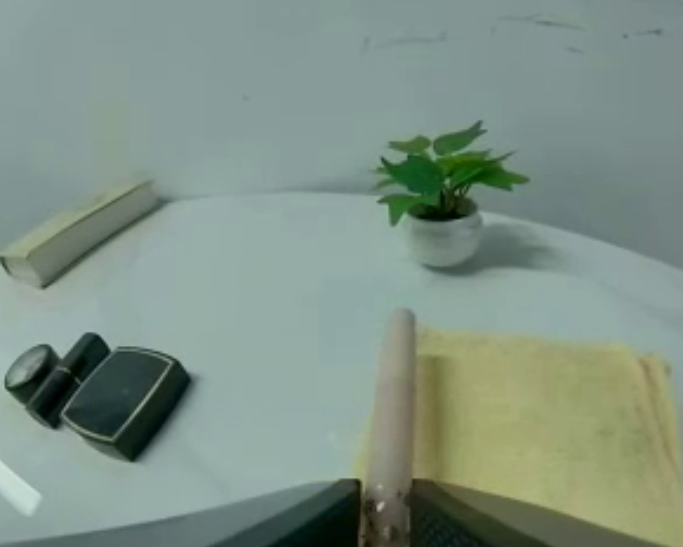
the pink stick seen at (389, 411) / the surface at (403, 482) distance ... 1.1 inches
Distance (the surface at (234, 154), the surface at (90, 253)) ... 9.4 inches
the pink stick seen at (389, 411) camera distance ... 4.9 inches
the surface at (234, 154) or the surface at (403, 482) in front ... the surface at (403, 482)
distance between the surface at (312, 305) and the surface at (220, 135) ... 12.9 inches
